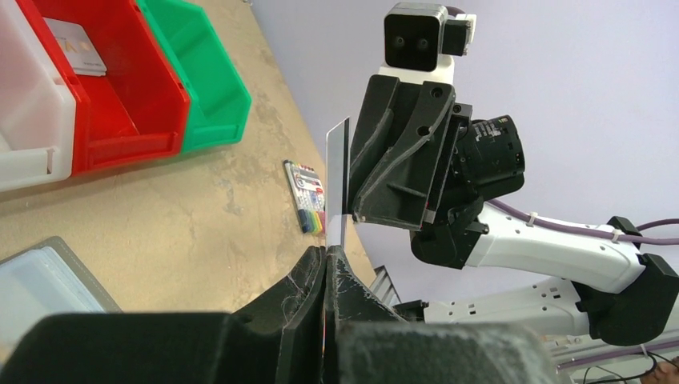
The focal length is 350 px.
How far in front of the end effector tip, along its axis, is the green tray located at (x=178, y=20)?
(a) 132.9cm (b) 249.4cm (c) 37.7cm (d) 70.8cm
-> c
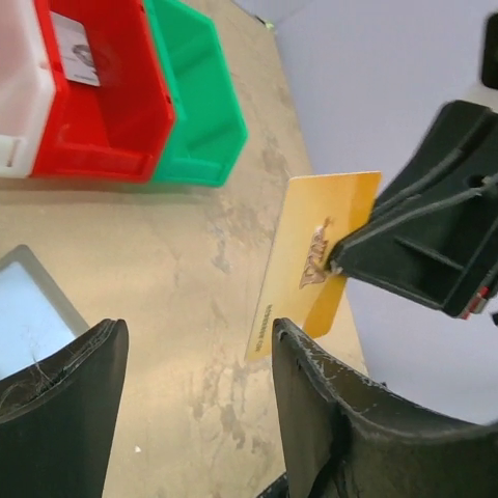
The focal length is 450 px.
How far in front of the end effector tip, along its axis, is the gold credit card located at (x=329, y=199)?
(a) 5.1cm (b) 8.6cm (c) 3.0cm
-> a
